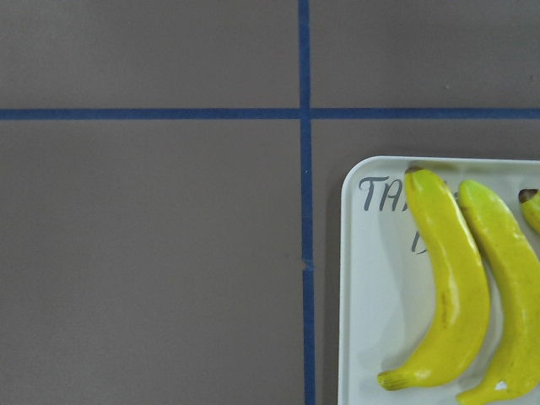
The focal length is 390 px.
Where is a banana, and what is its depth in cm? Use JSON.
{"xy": [449, 348], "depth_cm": 32.3}
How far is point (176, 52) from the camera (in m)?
0.346
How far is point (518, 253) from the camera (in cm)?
32.2
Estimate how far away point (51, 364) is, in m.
0.347
